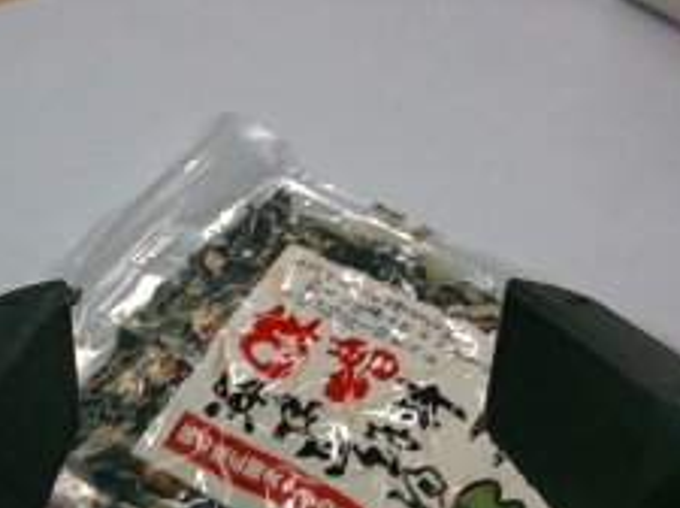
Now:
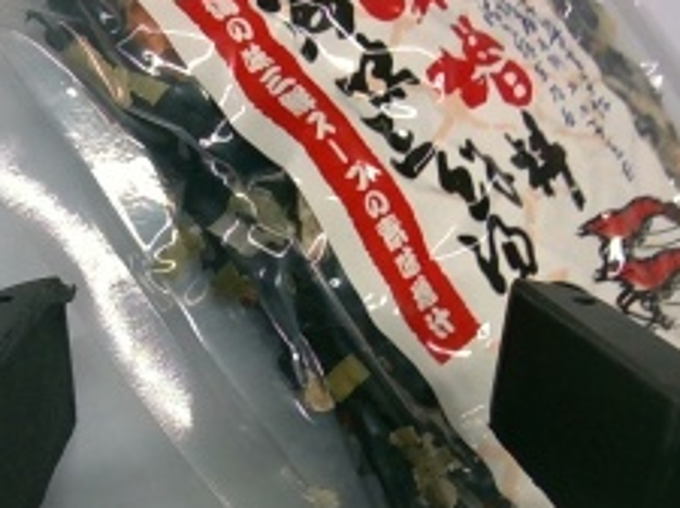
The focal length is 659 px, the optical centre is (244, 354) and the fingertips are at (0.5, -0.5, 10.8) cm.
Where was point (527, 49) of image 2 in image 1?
[382, 332]
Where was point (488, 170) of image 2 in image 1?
[388, 438]
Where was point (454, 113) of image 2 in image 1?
[352, 409]
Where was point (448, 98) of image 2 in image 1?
[344, 402]
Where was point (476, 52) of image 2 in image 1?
[350, 357]
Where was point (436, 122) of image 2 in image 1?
[343, 424]
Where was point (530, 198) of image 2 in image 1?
[424, 437]
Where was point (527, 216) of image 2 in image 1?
[426, 452]
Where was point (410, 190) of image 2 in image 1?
[344, 484]
